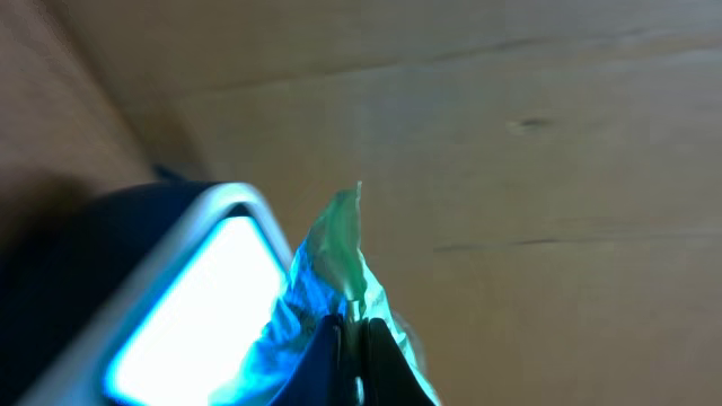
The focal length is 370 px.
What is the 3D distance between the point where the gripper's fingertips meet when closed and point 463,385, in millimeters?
373

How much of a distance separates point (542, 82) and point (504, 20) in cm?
3.8

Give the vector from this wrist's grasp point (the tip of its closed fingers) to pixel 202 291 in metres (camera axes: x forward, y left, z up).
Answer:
(0.043, 0.058, 0.001)

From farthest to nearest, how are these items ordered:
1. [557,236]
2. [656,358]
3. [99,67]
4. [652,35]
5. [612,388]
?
1. [612,388]
2. [656,358]
3. [557,236]
4. [99,67]
5. [652,35]

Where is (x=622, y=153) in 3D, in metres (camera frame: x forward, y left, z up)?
(0.207, -0.151, 0.027)

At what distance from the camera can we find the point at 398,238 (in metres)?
0.265

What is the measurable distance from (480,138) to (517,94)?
3.0cm

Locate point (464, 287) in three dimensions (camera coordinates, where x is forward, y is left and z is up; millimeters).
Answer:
(296, -86, -69)

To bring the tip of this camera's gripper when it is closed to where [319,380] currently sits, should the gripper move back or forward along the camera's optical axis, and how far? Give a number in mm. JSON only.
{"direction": "back", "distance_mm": 32}

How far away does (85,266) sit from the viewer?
0.126 metres

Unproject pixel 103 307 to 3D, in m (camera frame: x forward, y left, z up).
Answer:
(0.109, 0.077, -0.032)

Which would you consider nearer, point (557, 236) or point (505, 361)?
point (557, 236)

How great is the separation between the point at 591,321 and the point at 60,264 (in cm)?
37.1

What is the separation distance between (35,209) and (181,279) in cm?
8.4

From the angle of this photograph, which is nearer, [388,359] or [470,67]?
[388,359]

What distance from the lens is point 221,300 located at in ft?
0.484

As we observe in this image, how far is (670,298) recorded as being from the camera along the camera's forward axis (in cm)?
28.8

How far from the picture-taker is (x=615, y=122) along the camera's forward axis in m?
0.195

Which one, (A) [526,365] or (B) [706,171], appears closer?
(B) [706,171]

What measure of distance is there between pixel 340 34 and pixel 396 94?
0.137 feet

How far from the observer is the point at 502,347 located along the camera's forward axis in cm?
35.1

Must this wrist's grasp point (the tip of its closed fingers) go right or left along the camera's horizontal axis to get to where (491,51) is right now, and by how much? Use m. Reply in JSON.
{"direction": "right", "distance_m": 0.065}

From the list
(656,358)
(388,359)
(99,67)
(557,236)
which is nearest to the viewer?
(388,359)

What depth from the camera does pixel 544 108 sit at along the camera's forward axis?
193mm

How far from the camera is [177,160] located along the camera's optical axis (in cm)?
23.1

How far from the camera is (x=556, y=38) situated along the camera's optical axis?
17.0 cm
